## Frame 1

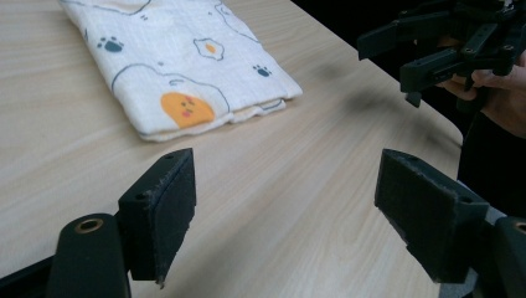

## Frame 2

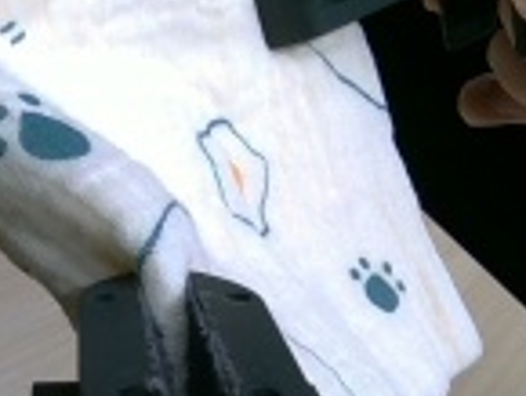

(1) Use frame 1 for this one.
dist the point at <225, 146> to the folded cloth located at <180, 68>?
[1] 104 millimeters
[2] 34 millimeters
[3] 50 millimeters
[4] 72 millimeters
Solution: 4
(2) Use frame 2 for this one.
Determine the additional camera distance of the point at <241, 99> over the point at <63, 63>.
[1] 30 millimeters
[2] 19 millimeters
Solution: 1
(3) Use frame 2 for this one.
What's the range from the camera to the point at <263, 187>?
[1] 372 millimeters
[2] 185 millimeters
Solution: 2
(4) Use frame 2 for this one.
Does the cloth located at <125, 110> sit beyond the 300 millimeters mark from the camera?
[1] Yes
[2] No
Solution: 2
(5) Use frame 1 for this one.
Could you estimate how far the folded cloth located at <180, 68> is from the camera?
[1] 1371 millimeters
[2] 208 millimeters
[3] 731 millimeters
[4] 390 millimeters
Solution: 2
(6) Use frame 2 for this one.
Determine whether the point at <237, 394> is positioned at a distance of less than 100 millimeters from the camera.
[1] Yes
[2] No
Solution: 1
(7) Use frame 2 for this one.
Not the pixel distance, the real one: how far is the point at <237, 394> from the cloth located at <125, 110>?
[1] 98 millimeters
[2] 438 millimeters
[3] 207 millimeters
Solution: 1
